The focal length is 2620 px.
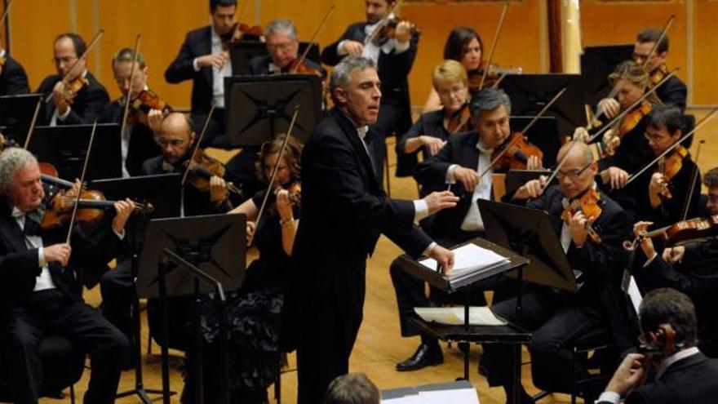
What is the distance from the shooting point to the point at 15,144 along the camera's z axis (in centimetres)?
1286

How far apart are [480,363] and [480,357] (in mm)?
258

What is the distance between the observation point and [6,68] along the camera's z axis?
625 inches

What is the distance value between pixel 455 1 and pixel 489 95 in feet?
36.9

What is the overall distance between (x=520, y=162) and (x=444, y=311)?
2.83 metres

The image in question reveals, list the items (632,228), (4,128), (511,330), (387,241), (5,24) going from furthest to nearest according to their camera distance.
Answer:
(5,24)
(387,241)
(4,128)
(632,228)
(511,330)

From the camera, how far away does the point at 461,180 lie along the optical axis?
12.1 metres

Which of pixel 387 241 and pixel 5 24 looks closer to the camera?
pixel 387 241

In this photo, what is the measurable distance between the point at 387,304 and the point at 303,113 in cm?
113

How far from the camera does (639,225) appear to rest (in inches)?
416

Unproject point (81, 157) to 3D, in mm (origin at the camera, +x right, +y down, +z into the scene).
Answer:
(-1339, -212, 12609)

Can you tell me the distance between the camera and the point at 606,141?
13414 millimetres

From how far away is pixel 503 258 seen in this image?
895 cm

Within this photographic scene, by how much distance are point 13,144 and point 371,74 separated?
4267 millimetres

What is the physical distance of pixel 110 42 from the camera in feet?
74.8

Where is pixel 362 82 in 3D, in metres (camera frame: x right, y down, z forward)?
(0.01, -0.41, 8.97)

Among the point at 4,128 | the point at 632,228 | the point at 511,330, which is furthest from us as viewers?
the point at 4,128

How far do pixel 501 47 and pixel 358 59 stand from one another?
1409 cm

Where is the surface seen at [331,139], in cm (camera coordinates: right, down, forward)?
(-9, -21, 887)

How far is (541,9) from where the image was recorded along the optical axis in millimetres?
22812

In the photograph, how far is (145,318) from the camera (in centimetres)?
1358

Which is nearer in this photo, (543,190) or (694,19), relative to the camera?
(543,190)

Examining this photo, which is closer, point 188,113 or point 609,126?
point 609,126
